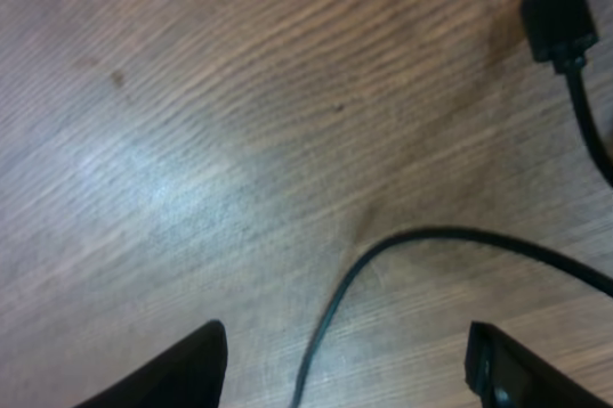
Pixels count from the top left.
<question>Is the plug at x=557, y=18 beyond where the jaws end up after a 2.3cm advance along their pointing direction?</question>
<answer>yes</answer>
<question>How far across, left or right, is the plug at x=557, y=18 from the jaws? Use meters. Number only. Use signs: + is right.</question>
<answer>0.055</answer>
